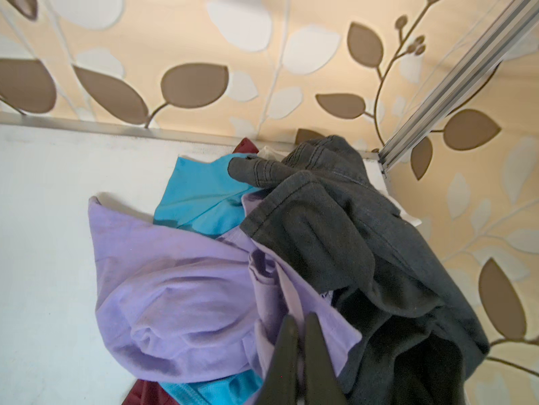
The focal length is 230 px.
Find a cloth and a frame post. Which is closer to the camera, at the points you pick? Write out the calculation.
Cloth: pixel (180, 298), depth ≈ 22.5 cm
Frame post: pixel (442, 95), depth ≈ 41.1 cm
Compare the depths: 22.5 < 41.1
Answer: cloth
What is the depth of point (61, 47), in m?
0.28
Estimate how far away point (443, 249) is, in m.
0.44
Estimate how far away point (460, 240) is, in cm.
41.1
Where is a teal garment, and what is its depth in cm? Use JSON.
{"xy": [201, 200], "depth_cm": 31.8}
